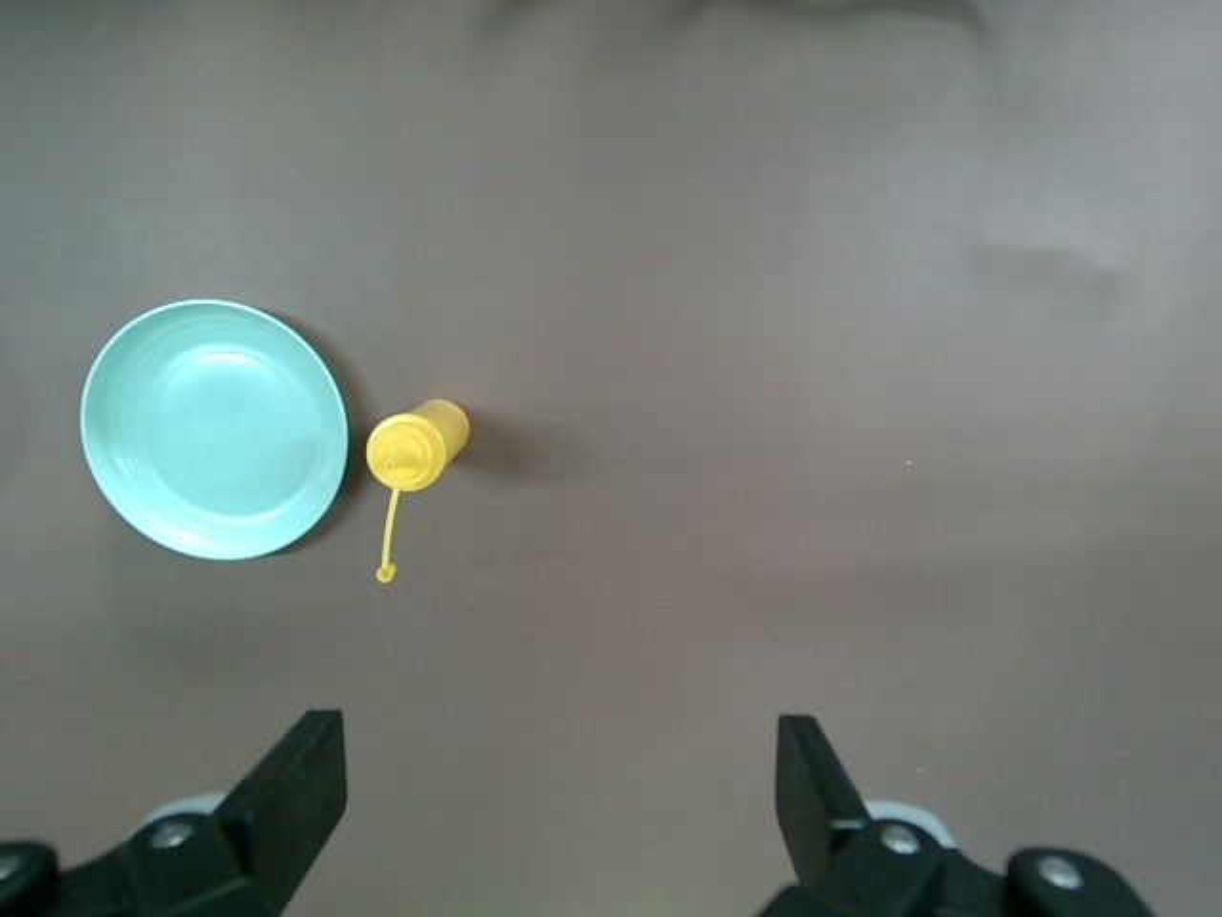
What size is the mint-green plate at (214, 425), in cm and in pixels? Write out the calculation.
Actual size ≈ 19.8 cm
Edge pixels: (81, 429), (346, 429)
Size in the image = 346 - 81 = 265 px
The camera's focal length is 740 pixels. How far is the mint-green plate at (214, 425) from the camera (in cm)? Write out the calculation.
Depth = focal length × actual size / size in the image = 740 × 19.8 / 265 = 55.3 cm
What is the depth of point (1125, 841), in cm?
68.2
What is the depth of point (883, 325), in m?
0.592
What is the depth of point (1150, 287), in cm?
59.7
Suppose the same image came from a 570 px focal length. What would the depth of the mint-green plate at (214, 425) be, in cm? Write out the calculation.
Depth = focal length × actual size / size in the image = 570 × 19.8 / 265 = 42.6 cm
